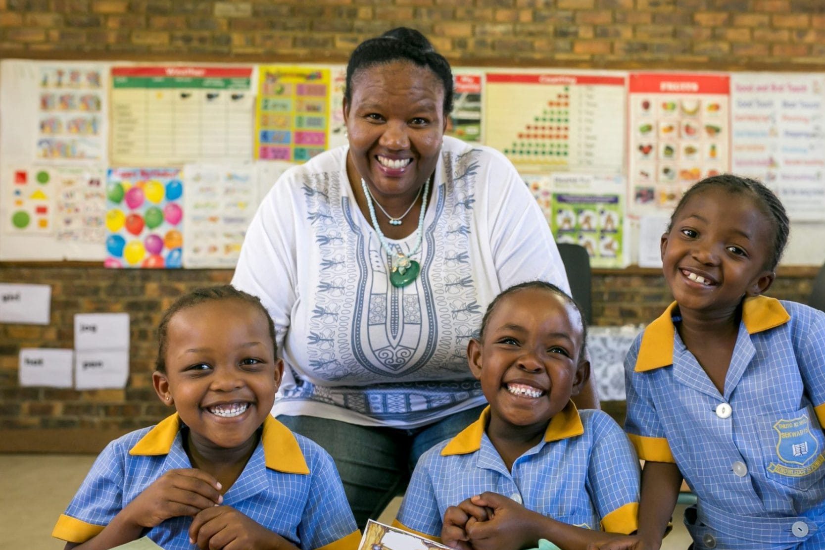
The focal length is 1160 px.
Tell me the distance from the viewpoint to the young girl seen at (748,403). I need it in m. Tell me briefly. -> Close to 1.74m.
Tell me the distance from the viewpoint to the smiling woman seen at (389,268). I need it in m. Tell me briefly. -> Close to 2.10m.
Tell me the distance from the viewpoint to the school uniform seen at (256,493). I need it in m. Tell me briefly. -> Close to 1.67m.
